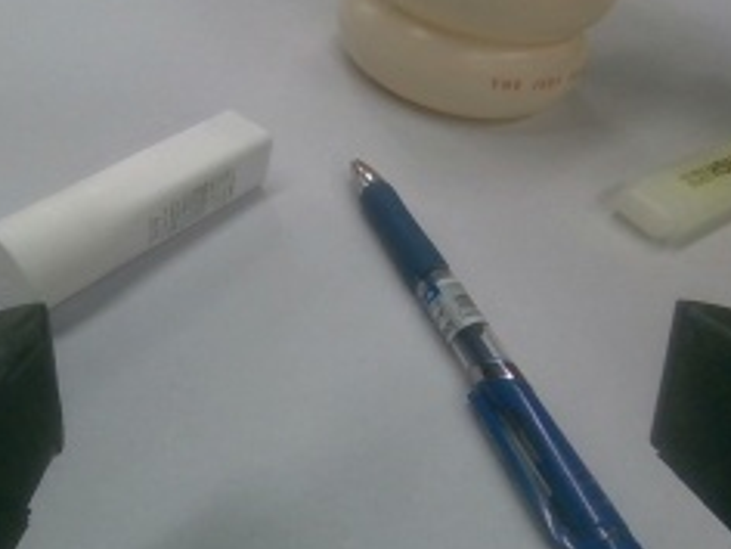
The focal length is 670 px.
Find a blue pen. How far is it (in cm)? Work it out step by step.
Position in the image: (494, 383)
Edges: (475, 412), (524, 379)
Apparent size = sqrt((524 - 475)^2 + (412 - 379)^2) = 59 px
Physical size: about 1.4 cm
Distance from the camera = focal length * physical size / apparent size = 670 * 1.4 / 59 = 15.9 cm
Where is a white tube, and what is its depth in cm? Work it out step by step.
Position in the image: (122, 206)
Edges: (107, 169), (147, 249)
Apparent size = sqrt((147 - 107)^2 + (249 - 169)^2) = 89 px
Physical size: about 2.3 cm
Distance from the camera = focal length * physical size / apparent size = 670 * 2.3 / 89 = 17.3 cm
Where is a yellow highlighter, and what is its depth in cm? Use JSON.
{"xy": [726, 181], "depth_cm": 23.8}
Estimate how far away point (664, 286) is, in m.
0.21
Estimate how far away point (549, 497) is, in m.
0.15
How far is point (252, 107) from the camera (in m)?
0.25
